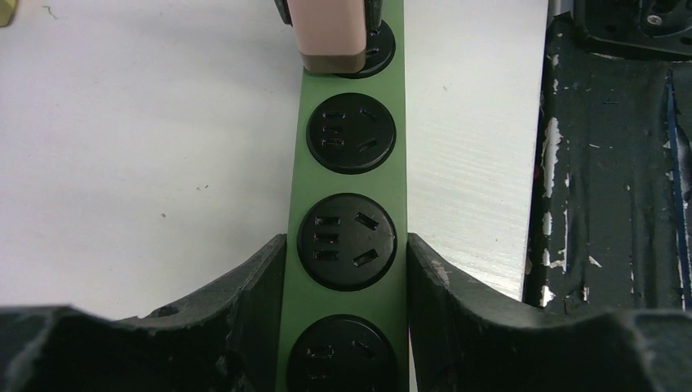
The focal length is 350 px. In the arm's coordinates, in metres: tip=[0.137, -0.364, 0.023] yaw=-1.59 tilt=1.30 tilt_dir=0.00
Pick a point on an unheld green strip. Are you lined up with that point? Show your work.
Unheld green strip: pixel (313, 302)
Spot straight below the gripper: (346, 241)
Error right in the image ≈ -0.010 m
Error up in the image ≈ -0.026 m
Image right, in the arm's axes = (cos(yaw), sin(yaw)) = (cos(-1.59), sin(-1.59)) = (-0.019, -1.000)
Image up, in the arm's axes = (-sin(yaw), cos(yaw)) = (1.000, -0.019)
Move = error right · image right + error up · image up = -0.010 · (-0.019, -1.000) + (-0.026) · (1.000, -0.019) = (-0.026, 0.010) m
Target = tip + move = (0.137, -0.364) + (-0.026, 0.010) = (0.111, -0.354) m
Length of the move = √((-0.026)² + 0.010²) = 0.028 m
Lined up (within 0.02 m)? 0.028 ≥ 0.02, so no
